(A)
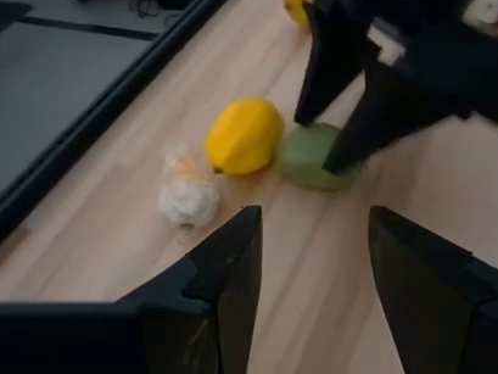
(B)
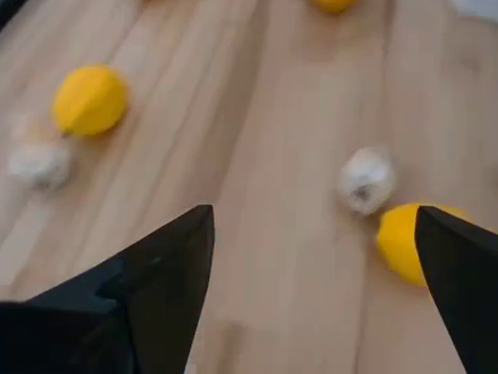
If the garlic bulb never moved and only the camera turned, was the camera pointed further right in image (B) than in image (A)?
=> no
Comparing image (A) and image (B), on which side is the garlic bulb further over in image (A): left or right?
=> left
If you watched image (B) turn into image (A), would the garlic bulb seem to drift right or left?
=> left
